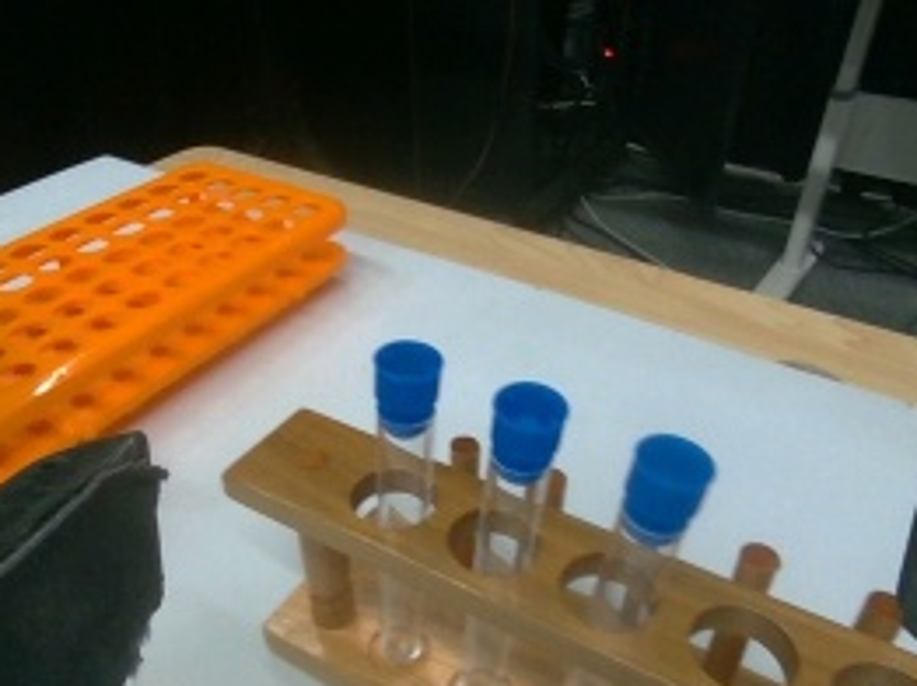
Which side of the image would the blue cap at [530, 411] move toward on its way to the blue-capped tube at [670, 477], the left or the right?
right

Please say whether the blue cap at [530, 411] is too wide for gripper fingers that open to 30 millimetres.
no

